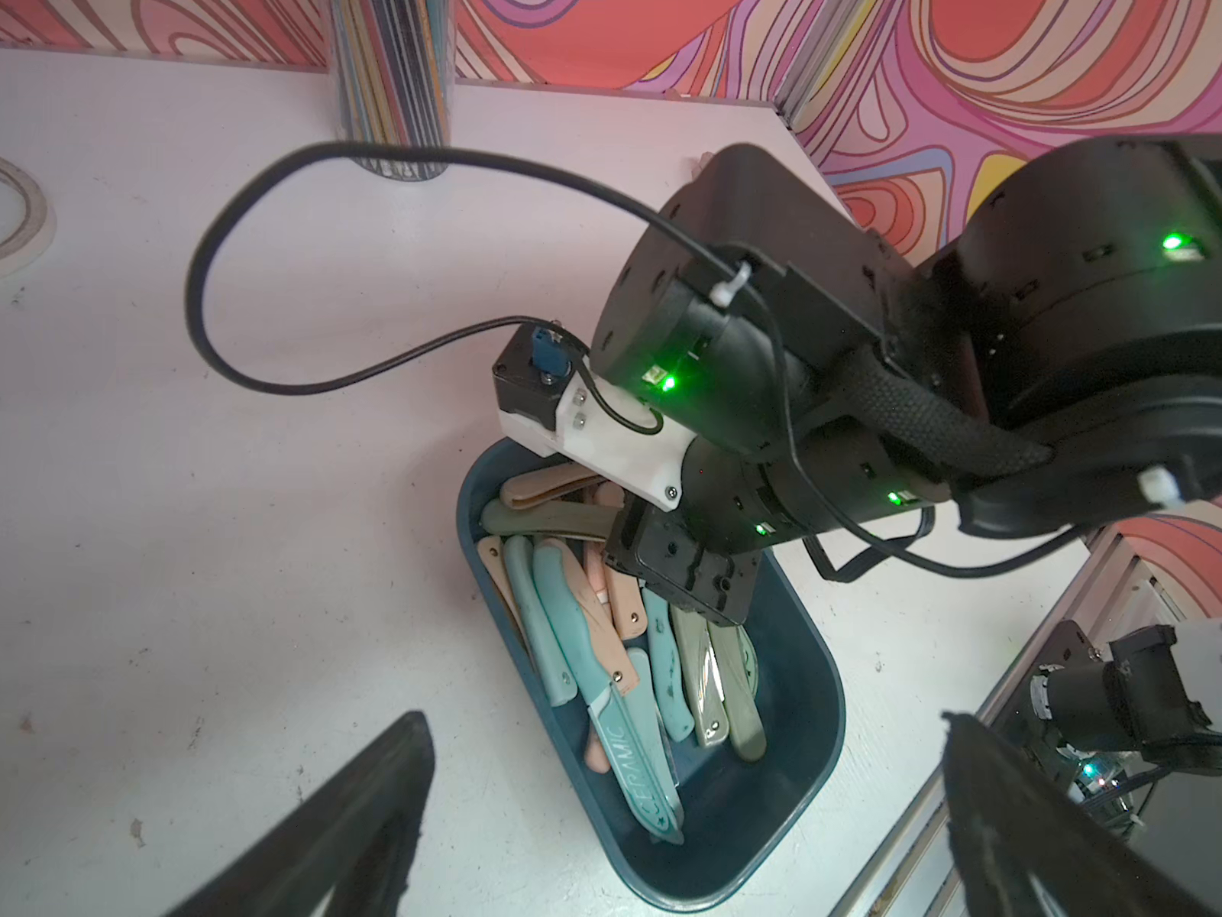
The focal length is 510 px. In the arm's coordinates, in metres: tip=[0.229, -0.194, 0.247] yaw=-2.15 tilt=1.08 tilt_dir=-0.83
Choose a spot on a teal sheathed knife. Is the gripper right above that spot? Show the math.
Teal sheathed knife: at (614, 727)
Where the gripper would land: (497, 774)
Gap right in the picture: about 0.056 m
Gap up in the picture: about 0.020 m
Picture right, in the arm's axes = (cos(yaw), sin(yaw)) = (cos(-2.15), sin(-2.15)) = (-0.547, -0.837)
Picture up, in the arm's axes = (-sin(yaw), cos(yaw)) = (0.837, -0.547)
Move = gap right * picture right + gap up * picture up = 0.056 * (-0.547, -0.837) + 0.020 * (0.837, -0.547) = (-0.014, -0.058) m
Target = tip + move = (0.229, -0.194) + (-0.014, -0.058) = (0.215, -0.252) m
Length of the move = sqrt((-0.014)^2 + (-0.058)^2) = 0.060 m
Lined up (within 0.02 m)? 0.060 >= 0.02, so no
